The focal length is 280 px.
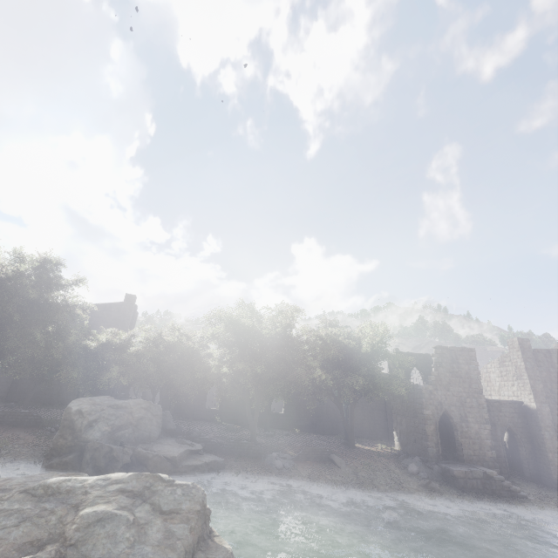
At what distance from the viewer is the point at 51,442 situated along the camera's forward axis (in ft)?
56.6

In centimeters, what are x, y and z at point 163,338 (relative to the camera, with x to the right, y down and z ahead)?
(-981, 507, 2369)

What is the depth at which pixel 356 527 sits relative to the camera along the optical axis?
14461mm

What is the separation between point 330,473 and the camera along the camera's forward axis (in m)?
19.8

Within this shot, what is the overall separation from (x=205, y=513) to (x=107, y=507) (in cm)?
301

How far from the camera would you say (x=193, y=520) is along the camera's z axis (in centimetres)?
868

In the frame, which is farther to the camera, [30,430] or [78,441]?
[30,430]

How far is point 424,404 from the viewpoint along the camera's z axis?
24.9 metres

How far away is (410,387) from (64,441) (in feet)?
82.7

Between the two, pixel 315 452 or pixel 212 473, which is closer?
pixel 212 473

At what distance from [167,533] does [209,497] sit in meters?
8.26

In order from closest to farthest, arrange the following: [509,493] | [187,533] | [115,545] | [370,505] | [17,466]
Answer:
[115,545]
[187,533]
[17,466]
[370,505]
[509,493]

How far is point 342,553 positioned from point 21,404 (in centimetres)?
3295

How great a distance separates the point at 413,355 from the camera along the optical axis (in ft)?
105

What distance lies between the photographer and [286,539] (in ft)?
42.7

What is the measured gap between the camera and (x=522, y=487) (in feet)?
74.9

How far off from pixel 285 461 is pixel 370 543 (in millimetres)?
7950

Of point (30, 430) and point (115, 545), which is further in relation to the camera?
point (30, 430)

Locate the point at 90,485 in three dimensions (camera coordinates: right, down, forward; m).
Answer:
(-5.81, 6.35, 8.59)

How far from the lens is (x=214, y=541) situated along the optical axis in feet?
30.0

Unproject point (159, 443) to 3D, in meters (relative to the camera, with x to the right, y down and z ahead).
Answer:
(-7.75, 10.62, 18.03)

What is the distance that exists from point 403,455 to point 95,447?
23404 mm

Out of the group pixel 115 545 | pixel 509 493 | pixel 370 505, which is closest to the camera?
pixel 115 545
